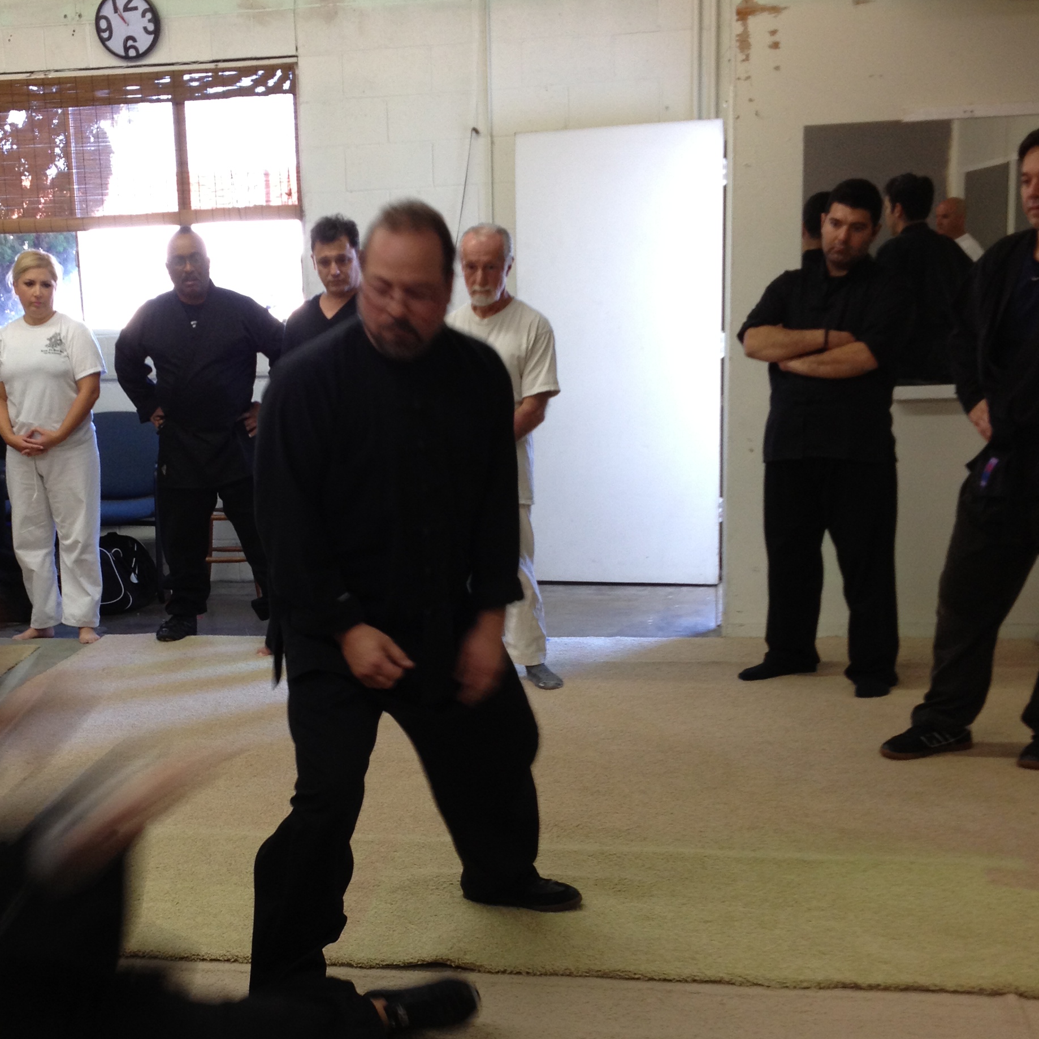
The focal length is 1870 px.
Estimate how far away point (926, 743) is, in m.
5.661
